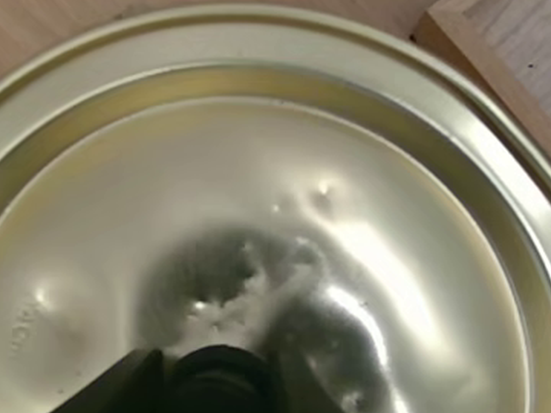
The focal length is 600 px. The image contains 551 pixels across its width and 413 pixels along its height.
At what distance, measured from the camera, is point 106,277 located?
13.8 centimetres

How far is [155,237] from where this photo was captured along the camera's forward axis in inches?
5.41

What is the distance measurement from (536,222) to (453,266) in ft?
0.065

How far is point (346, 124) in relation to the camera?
0.441ft

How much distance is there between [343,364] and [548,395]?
45mm

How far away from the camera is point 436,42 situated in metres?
0.194

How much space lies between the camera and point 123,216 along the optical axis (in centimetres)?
13.8

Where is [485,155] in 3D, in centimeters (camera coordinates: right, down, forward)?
(4.5, -1.1, 12.7)

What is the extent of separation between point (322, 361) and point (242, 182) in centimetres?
4.5

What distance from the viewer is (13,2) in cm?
21.5

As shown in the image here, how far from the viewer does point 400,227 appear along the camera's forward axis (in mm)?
134

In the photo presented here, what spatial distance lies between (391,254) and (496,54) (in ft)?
0.290

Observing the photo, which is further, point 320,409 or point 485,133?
point 485,133

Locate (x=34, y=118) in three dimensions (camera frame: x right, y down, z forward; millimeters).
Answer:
(-53, -19, 132)

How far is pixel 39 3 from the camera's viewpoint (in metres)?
0.215

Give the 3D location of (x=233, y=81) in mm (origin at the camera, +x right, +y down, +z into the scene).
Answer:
(-9, -28, 133)

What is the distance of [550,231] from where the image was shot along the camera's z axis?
0.412ft

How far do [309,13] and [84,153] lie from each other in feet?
0.196

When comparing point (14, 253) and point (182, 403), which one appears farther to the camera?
point (14, 253)

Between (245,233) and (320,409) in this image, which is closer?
(320,409)

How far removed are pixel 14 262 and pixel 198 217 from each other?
0.146ft
